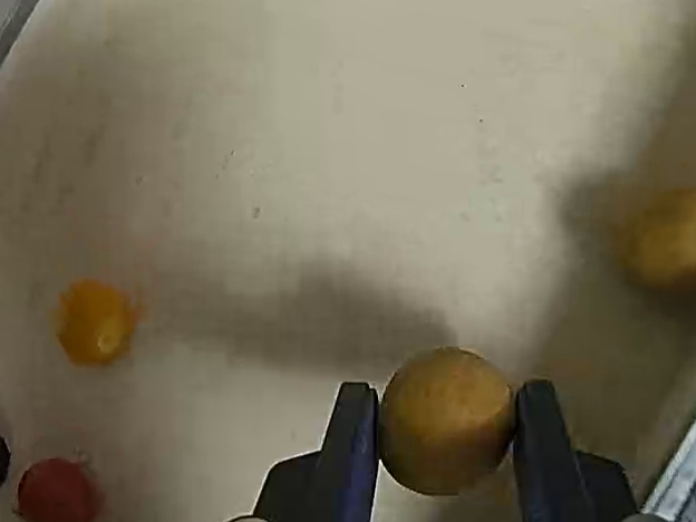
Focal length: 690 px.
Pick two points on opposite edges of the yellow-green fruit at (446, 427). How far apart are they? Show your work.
Real span: about 2.6 cm
Edge pixels: (446, 347), (446, 496)
Span in pixels = 496 - 347 = 149 px
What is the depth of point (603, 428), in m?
0.14
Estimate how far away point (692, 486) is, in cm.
13.5
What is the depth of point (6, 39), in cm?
17.3
